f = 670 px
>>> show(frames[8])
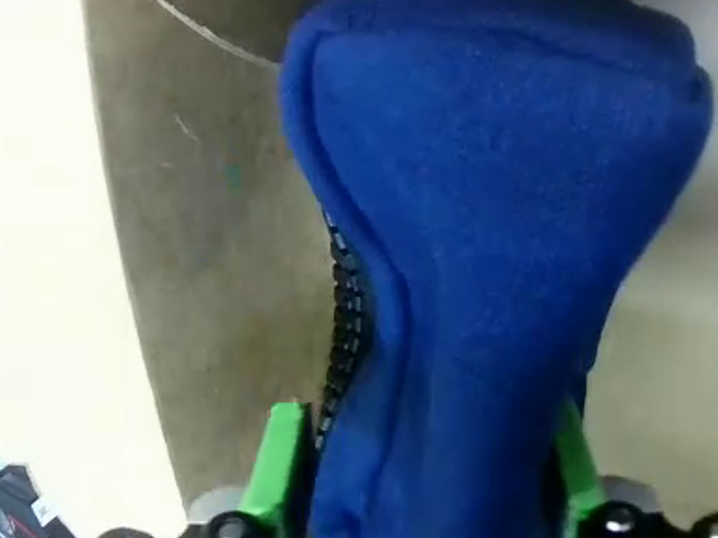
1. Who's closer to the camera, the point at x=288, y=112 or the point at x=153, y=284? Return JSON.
{"estimate": "point at x=288, y=112"}
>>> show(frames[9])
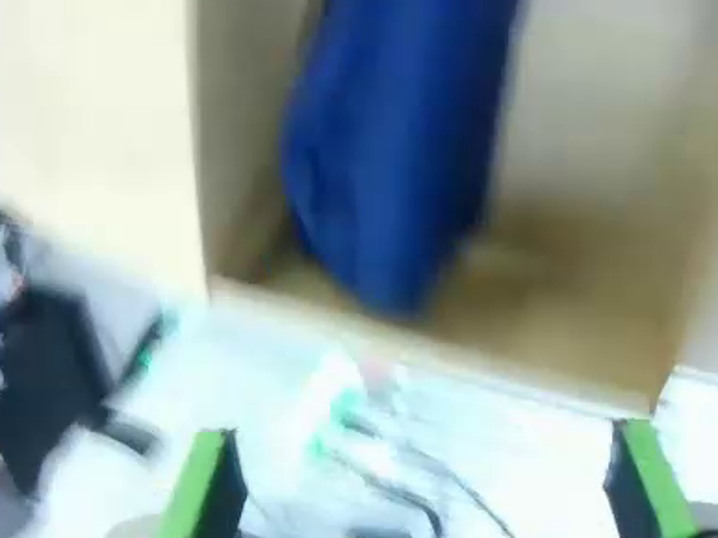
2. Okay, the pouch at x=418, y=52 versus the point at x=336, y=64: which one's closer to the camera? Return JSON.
{"estimate": "pouch at x=418, y=52"}
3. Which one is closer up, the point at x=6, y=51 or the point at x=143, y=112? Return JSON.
{"estimate": "point at x=143, y=112"}
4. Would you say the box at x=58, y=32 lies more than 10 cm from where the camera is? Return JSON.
{"estimate": true}
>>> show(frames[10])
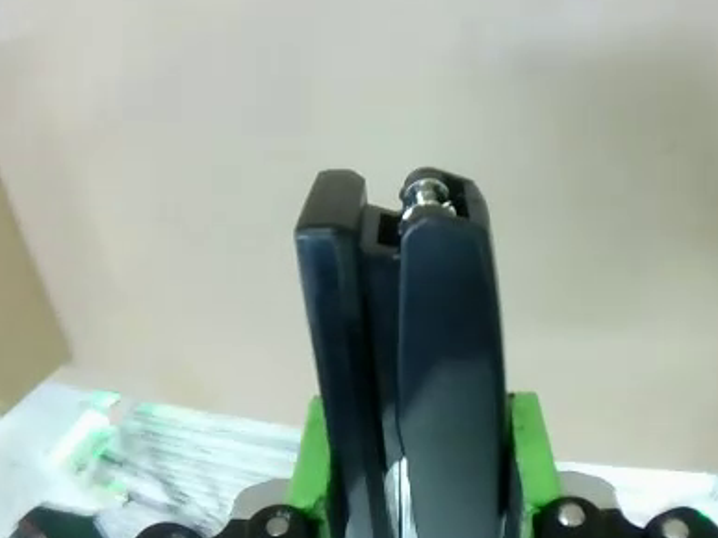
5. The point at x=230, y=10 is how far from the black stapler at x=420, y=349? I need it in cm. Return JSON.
{"estimate_cm": 23.4}
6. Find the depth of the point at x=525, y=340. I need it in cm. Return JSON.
{"estimate_cm": 31.2}
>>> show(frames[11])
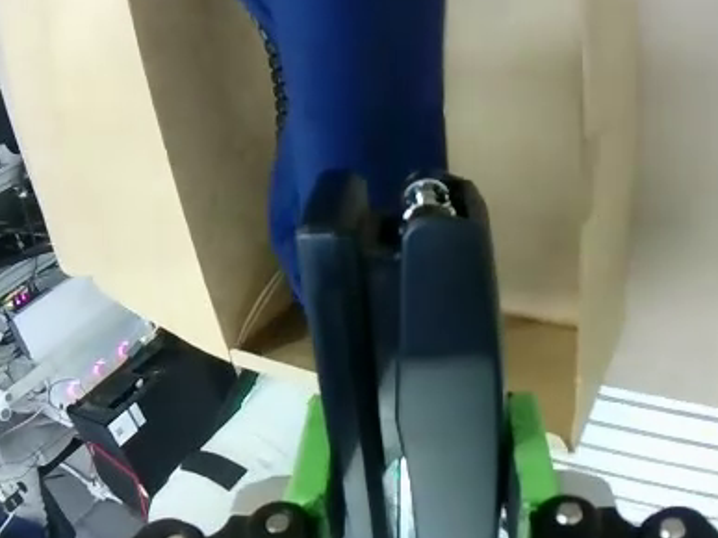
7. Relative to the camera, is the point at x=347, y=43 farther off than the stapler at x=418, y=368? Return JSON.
{"estimate": true}
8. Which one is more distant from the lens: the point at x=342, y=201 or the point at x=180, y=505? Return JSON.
{"estimate": "point at x=180, y=505"}
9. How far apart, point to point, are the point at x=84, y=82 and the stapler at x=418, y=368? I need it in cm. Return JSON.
{"estimate_cm": 26.9}
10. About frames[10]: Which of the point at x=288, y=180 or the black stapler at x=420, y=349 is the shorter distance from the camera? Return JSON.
{"estimate": "black stapler at x=420, y=349"}
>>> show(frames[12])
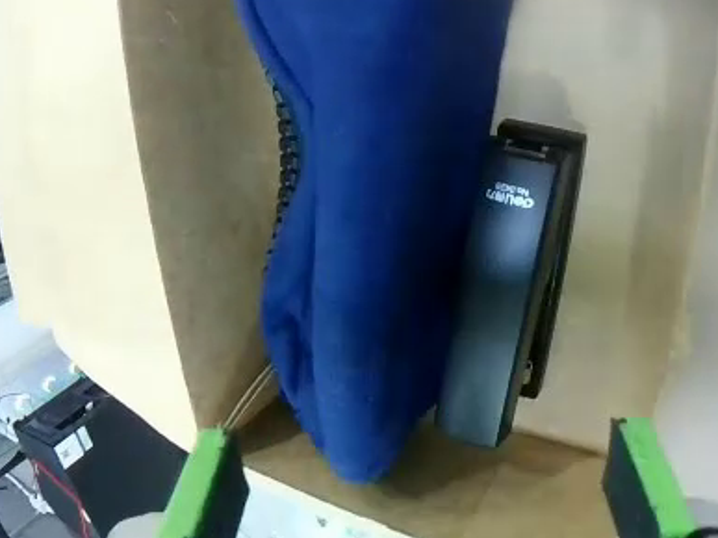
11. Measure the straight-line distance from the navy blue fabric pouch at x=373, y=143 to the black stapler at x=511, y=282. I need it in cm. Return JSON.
{"estimate_cm": 6.5}
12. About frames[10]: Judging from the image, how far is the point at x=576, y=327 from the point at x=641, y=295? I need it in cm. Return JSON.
{"estimate_cm": 3.6}
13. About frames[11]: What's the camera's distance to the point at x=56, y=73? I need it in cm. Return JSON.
{"estimate_cm": 33.3}
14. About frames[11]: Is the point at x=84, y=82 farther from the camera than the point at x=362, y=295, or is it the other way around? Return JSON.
{"estimate": "point at x=84, y=82"}
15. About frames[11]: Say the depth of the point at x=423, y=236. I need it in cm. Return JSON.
{"estimate_cm": 10.9}
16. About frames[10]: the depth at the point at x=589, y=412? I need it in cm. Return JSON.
{"estimate_cm": 31.6}
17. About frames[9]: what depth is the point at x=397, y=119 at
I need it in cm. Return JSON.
{"estimate_cm": 19.7}
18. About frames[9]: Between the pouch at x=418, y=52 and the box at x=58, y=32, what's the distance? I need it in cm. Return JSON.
{"estimate_cm": 16.4}
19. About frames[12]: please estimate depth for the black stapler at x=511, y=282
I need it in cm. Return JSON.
{"estimate_cm": 20.6}
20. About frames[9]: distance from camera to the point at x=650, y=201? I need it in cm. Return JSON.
{"estimate_cm": 25.5}
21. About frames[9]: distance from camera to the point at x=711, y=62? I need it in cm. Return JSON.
{"estimate_cm": 21.9}
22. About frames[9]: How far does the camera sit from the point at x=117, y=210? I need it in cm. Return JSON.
{"estimate_cm": 27.5}
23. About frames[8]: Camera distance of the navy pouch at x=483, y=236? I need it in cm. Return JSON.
{"estimate_cm": 9.6}
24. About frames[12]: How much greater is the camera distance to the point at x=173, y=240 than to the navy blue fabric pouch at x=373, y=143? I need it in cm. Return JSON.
{"estimate_cm": 7.6}
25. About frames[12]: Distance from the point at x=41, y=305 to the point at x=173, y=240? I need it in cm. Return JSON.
{"estimate_cm": 17.2}
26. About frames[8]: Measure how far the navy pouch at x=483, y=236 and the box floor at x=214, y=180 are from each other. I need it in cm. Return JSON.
{"estimate_cm": 8.4}
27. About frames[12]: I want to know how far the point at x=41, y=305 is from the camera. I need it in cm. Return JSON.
{"estimate_cm": 37.2}
